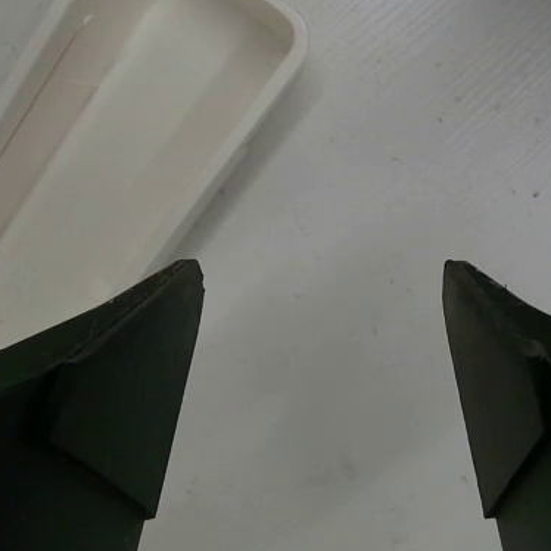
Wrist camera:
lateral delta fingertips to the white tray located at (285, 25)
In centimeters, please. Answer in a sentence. The horizontal offset in the image from the tool tip to the white tray located at (285, 25) is 1.7 centimeters to the left.
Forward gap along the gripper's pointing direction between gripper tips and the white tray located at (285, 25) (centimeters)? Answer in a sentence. Depth-wise, along the approach, the white tray located at (285, 25) lies in front of the fingers by 13.6 centimeters.
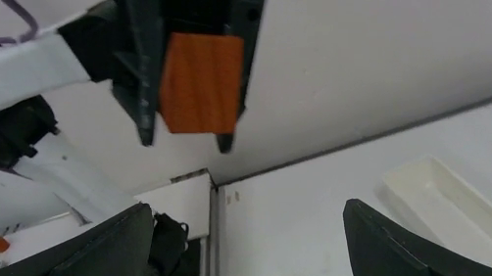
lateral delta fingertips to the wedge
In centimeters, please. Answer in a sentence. The horizontal offset in the image from the tool tip to the wedge is 2.0 centimeters to the left.
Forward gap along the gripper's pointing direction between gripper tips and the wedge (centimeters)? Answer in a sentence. Depth-wise, along the approach, the wedge lies in front of the fingers by 5.0 centimeters.
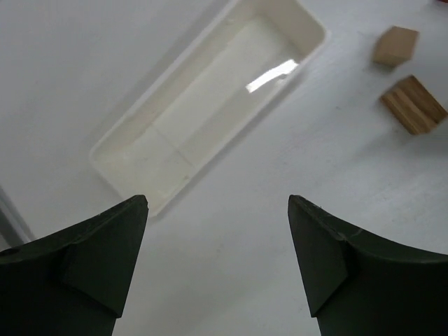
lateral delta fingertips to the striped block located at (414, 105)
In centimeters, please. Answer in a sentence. The horizontal offset in the image from the tool tip to the striped block located at (414, 105) is 20.8 centimeters to the right.
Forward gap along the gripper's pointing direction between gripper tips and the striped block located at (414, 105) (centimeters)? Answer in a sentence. Depth-wise, along the approach, the striped block located at (414, 105) lies in front of the fingers by 15.5 centimeters.
